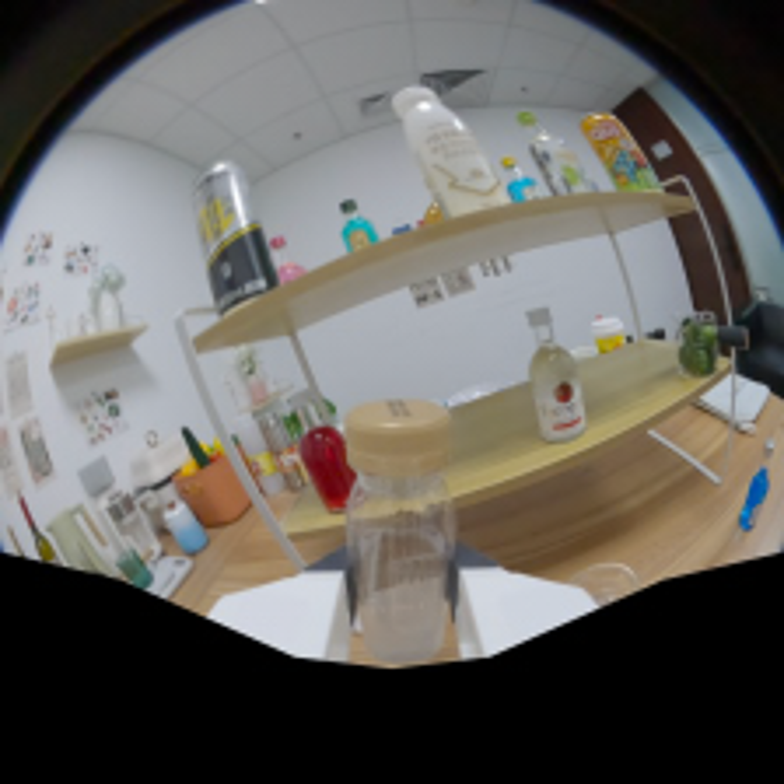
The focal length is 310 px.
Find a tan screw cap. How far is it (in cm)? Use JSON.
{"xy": [397, 432], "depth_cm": 8.3}
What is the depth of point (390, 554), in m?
0.089
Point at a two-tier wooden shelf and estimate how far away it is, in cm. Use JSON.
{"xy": [526, 439], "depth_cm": 23.1}
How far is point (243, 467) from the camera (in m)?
0.208
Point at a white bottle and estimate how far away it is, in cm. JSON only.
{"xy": [446, 155], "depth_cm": 16.2}
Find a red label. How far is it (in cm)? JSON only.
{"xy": [554, 390], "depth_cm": 19.0}
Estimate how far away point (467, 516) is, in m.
0.404
